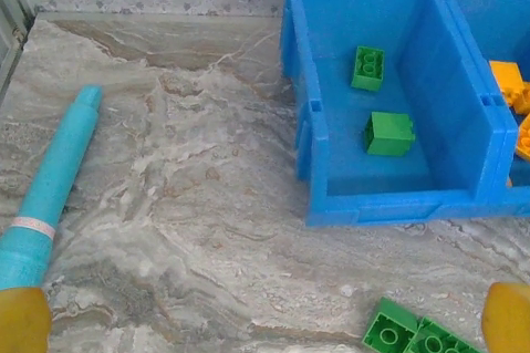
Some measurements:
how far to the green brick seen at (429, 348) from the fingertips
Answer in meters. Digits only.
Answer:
0.311
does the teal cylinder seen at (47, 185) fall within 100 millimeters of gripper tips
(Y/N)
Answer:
N.
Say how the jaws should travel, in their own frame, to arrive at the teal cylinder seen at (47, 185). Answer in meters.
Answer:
0.192 left, 0.126 down, 0.262 forward
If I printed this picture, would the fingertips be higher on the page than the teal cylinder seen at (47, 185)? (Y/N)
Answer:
N.
